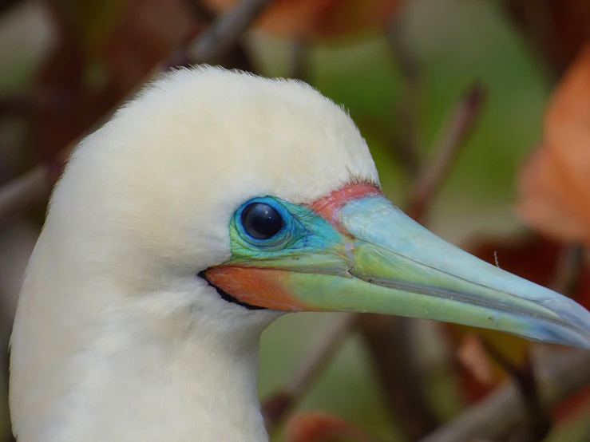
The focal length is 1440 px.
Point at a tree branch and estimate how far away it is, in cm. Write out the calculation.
Location: (447, 151)
Endpoints: (412, 216), (481, 85)
Size in pixels = √((481 - 412)² + (216 - 85)²) = 148 px
Physical size ≈ 5.8 cm
Depth = focal length · physical size / size in pixels = 1440 · 5.8 / 148 = 56.4 cm
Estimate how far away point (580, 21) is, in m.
0.58
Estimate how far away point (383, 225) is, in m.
0.41
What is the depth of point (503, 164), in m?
0.75
